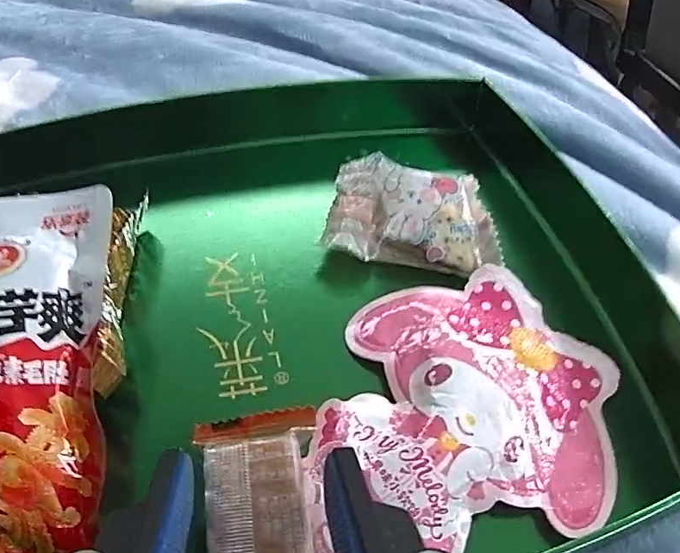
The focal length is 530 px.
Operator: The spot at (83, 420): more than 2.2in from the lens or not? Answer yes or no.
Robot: Yes.
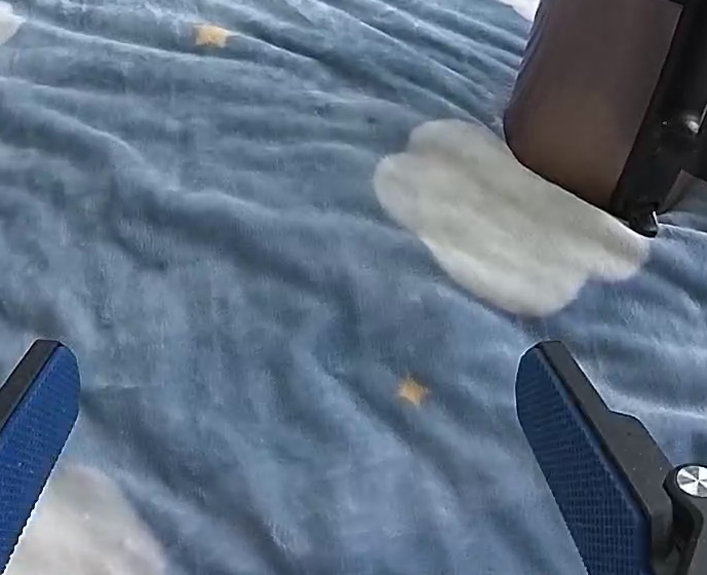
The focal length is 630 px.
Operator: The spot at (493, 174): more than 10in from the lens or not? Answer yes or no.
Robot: Yes.
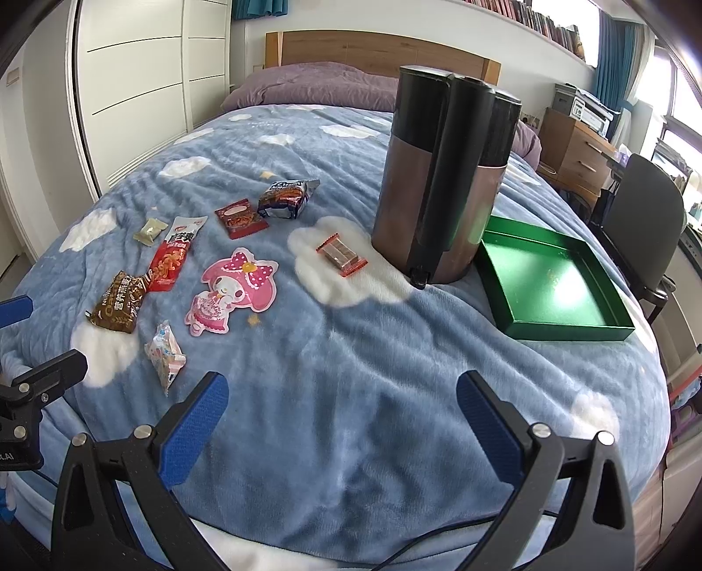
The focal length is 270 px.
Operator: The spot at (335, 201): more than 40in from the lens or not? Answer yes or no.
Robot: No.
